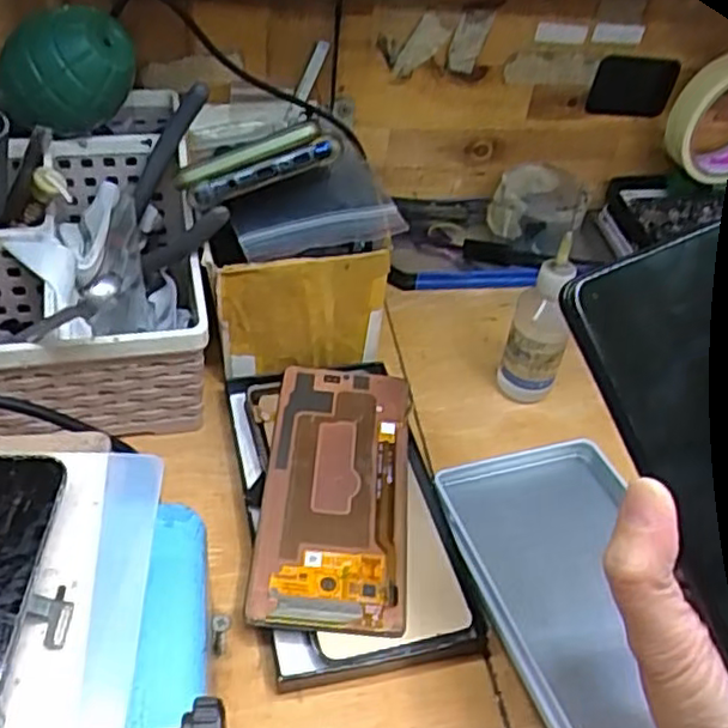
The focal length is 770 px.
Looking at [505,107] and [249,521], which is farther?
[505,107]

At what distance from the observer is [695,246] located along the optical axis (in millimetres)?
241

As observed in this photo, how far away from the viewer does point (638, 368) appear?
23.2 centimetres

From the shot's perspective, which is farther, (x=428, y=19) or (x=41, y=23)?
(x=428, y=19)

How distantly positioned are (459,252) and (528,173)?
7.9cm

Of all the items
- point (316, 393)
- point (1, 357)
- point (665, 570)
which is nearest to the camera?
point (665, 570)

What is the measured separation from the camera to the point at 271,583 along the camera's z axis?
0.348 meters

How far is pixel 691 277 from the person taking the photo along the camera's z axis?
24.0cm

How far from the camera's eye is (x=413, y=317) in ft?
1.683

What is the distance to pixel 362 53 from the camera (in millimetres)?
485

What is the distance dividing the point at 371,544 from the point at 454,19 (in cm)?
31.8

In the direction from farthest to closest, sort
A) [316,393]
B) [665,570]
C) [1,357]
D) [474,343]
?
[474,343] > [316,393] > [1,357] > [665,570]

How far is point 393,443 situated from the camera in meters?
0.410

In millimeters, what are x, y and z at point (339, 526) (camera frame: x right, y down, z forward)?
(-12, 78, 372)

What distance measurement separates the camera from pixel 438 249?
0.559 metres

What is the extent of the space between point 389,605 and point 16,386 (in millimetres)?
209

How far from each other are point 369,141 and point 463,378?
0.185 metres

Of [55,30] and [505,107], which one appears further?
[505,107]

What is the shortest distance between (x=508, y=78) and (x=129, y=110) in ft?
0.805

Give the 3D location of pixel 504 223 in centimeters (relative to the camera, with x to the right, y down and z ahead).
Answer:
(9.8, -9.8, 54.0)

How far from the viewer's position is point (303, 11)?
0.469 metres

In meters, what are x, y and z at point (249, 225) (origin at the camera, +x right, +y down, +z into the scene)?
(-0.060, -0.073, 0.409)

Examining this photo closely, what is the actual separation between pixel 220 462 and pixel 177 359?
0.212ft
